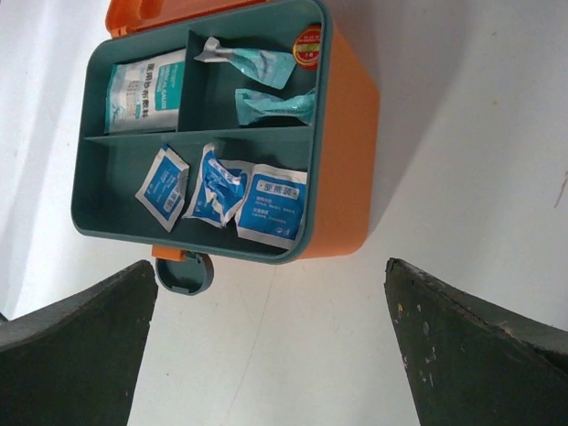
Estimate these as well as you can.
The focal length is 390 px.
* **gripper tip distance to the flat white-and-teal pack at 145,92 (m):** 0.216
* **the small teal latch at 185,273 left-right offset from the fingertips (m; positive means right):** -0.062
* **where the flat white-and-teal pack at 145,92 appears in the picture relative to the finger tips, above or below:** above
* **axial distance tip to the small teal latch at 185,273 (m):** 0.071
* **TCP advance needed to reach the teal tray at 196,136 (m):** 0.133
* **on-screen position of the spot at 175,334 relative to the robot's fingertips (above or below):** below
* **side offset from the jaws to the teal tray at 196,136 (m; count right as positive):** -0.051
